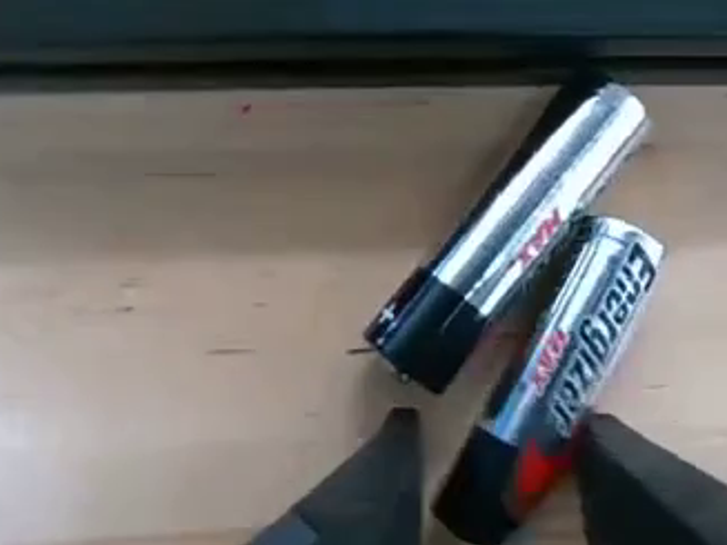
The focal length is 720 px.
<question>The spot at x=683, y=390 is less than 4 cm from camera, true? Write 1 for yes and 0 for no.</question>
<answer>0</answer>
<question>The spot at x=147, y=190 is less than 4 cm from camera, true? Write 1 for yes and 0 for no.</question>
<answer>0</answer>
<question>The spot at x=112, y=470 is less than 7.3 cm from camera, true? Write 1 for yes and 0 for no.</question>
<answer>0</answer>
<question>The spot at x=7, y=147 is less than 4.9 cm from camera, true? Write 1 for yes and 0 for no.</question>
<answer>0</answer>
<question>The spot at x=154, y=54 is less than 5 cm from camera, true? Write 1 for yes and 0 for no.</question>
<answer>0</answer>
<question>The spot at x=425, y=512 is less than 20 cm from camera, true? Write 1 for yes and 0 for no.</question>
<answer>1</answer>
